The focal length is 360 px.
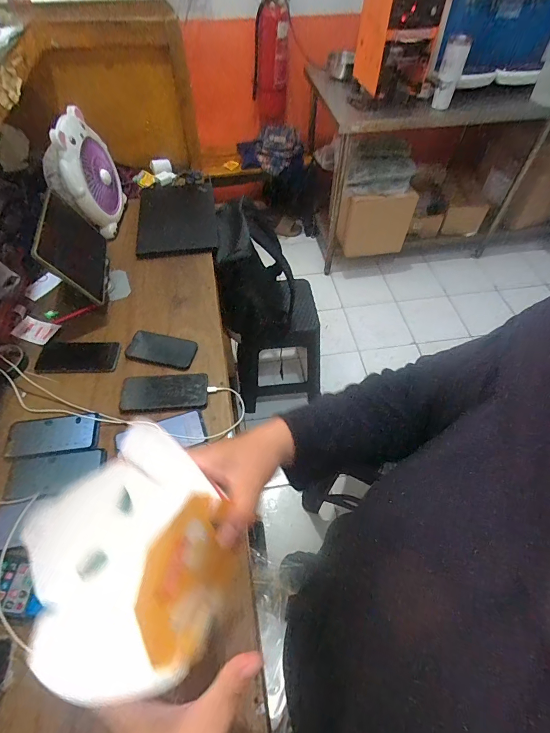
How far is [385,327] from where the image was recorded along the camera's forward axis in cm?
184.1

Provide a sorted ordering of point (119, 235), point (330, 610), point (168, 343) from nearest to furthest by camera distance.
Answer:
point (330, 610) < point (168, 343) < point (119, 235)

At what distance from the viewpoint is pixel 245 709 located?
1.516 ft

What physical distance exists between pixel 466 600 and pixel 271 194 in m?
2.21

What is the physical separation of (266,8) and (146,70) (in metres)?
0.81

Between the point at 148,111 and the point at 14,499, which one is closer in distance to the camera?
the point at 14,499

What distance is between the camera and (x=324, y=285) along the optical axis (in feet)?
6.09

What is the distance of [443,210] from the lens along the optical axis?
176.1 centimetres

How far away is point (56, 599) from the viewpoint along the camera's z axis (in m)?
0.24

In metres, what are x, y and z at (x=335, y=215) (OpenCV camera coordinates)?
(0.299, -0.743, 1.801)

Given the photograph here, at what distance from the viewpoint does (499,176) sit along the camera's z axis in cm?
156.0

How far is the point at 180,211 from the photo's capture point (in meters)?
1.22

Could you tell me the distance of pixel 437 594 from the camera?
37.5cm

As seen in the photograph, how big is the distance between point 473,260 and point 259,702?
206.0 centimetres

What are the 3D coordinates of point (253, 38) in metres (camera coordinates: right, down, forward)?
(-0.090, -1.387, 1.545)

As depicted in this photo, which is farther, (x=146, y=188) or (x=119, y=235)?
(x=146, y=188)

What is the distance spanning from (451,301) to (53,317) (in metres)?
1.72

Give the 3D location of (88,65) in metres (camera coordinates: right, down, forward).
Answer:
(-0.547, -0.885, 1.072)

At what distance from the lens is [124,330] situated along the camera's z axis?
812mm

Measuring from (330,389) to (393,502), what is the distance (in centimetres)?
131.1

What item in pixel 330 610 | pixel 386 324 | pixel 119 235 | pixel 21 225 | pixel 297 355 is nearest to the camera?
pixel 330 610

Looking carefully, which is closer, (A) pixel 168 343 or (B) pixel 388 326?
(A) pixel 168 343

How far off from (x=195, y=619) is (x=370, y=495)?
0.23 meters
